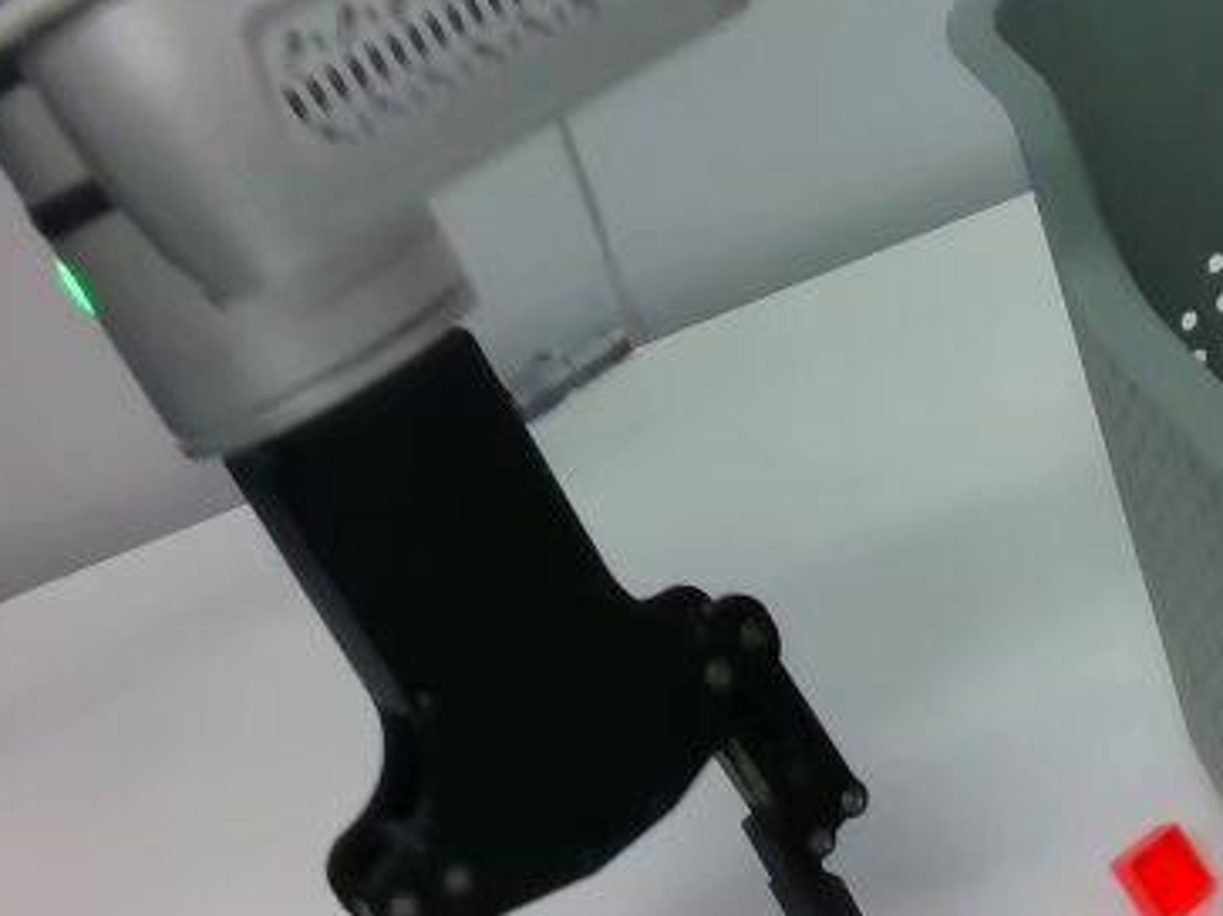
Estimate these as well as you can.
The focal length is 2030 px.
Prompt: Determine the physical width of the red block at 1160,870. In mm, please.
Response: 19 millimetres

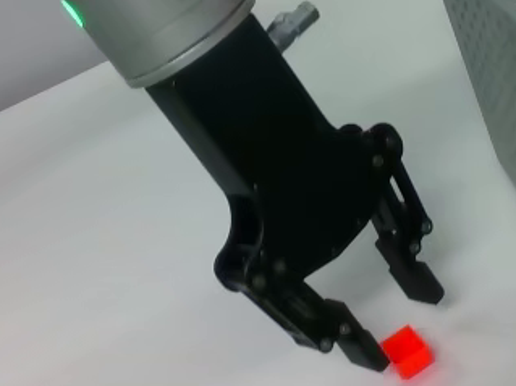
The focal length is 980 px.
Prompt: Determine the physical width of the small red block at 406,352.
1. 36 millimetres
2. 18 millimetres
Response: 2. 18 millimetres

